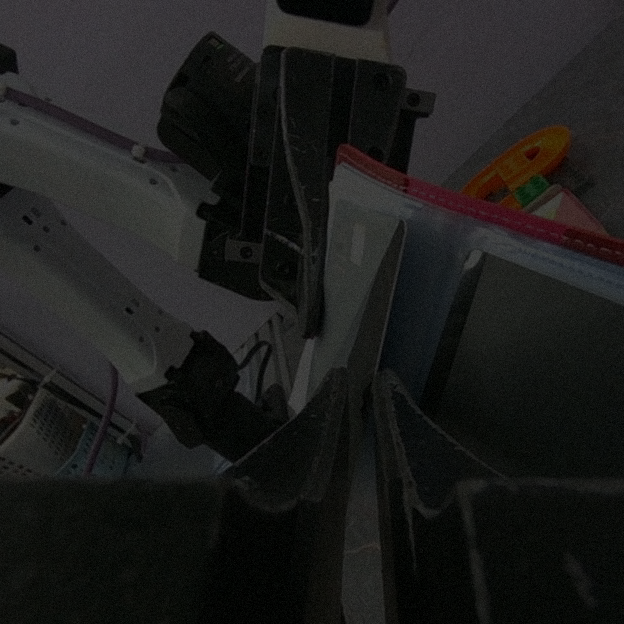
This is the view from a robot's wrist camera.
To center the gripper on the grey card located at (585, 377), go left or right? Right.
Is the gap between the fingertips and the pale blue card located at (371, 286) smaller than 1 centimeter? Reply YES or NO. NO.
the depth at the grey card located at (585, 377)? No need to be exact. ~12 centimeters.
